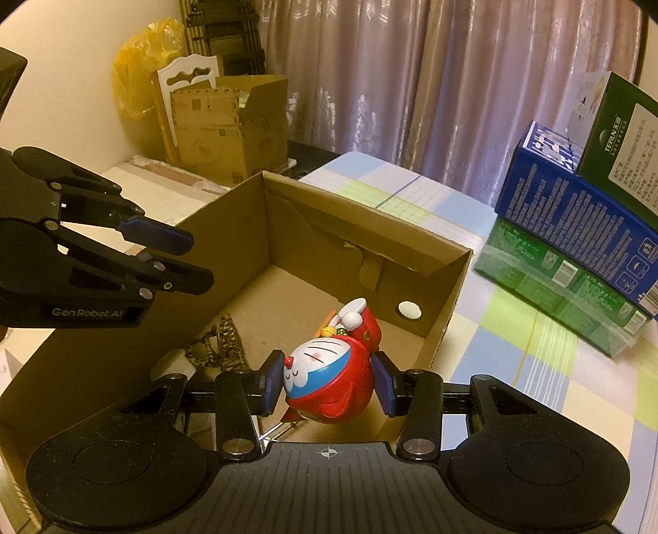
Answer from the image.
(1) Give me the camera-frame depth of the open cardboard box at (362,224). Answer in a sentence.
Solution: The distance from the camera to the open cardboard box at (362,224) is 25.8 centimeters.
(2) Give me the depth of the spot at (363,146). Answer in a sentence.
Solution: The distance from the camera to the spot at (363,146) is 148.4 centimeters.
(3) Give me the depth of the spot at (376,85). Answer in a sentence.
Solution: The distance from the camera to the spot at (376,85) is 121.4 centimeters.
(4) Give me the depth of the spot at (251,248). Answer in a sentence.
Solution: The distance from the camera to the spot at (251,248) is 33.0 centimeters.
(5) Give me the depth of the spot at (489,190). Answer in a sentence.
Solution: The distance from the camera to the spot at (489,190) is 123.0 centimeters.
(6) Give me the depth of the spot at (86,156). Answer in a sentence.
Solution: The distance from the camera to the spot at (86,156) is 102.3 centimeters.
